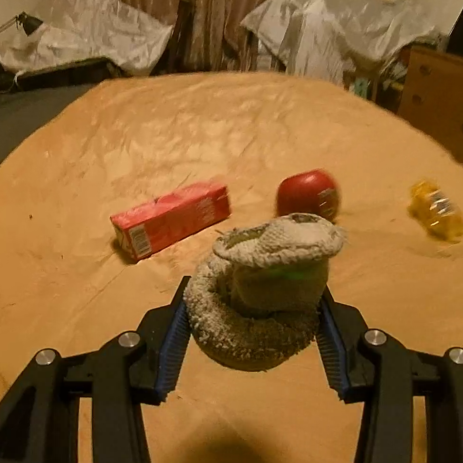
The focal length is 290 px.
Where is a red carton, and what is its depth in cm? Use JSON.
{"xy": [170, 218], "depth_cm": 28.8}
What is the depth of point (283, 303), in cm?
9.5
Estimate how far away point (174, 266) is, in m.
0.27
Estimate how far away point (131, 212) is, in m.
0.29
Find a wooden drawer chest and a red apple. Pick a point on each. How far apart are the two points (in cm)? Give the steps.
Wooden drawer chest: at (455, 104), depth ≈ 109.9 cm
Red apple: at (310, 194), depth ≈ 30.3 cm
Difference in the image plane ≈ 106.3 cm
Depth difference = 109.9 − 30.3 = 79.6 cm
Distance = √(difference in the image plane² + depth difference²) = √(106.3² + 79.6²) = 132.8 cm
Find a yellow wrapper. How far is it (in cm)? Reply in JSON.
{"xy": [438, 211], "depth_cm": 32.8}
